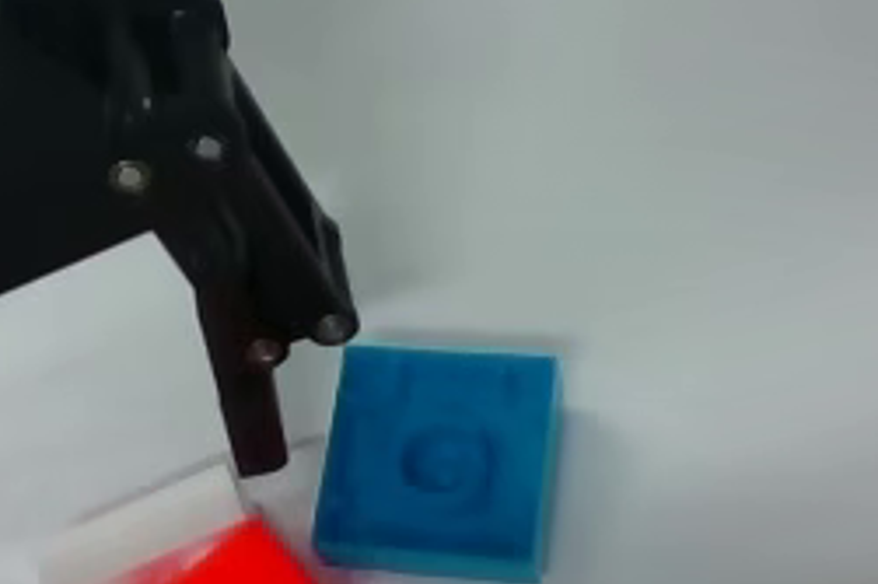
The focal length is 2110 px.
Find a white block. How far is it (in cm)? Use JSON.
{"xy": [141, 540], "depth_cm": 30.0}
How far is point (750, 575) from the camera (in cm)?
28.8
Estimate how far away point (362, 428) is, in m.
0.304
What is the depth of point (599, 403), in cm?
30.5
